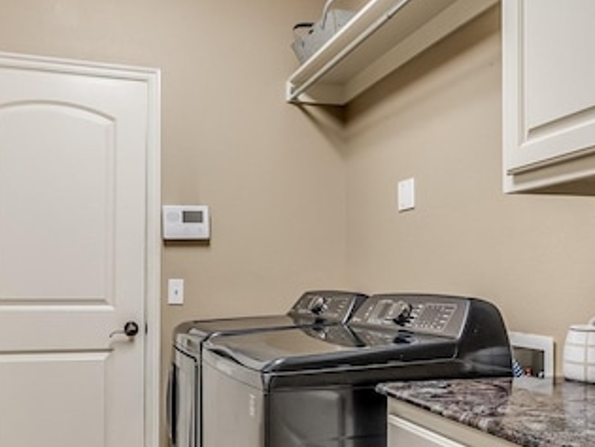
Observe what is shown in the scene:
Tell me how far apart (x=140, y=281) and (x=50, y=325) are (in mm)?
421

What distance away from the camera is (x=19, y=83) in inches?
106

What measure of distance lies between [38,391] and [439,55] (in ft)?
6.73

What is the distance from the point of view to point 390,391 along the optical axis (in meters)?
1.34

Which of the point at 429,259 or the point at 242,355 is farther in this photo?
the point at 429,259

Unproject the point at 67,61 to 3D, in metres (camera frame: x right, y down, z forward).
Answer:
(-0.99, -0.68, 2.76)

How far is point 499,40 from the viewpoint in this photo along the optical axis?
2.04m

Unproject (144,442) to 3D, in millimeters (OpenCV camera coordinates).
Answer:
(-674, 965, 2685)

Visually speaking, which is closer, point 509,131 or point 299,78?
point 509,131

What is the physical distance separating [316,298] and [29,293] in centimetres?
122

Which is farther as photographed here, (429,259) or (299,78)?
(299,78)

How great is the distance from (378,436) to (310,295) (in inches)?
54.3

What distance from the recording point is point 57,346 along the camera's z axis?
8.56 feet

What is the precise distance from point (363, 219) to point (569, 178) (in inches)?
63.6

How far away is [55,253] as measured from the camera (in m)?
2.65

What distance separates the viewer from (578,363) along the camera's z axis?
58.6 inches

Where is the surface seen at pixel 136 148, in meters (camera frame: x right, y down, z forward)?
(-0.71, -0.32, 2.82)

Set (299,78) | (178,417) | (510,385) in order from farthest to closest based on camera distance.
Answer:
(299,78), (178,417), (510,385)

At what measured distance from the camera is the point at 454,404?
118cm

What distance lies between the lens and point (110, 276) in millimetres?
2714

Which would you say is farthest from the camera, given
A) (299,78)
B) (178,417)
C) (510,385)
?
(299,78)

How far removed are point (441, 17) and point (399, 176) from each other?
0.62 m

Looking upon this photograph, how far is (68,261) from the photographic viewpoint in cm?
266
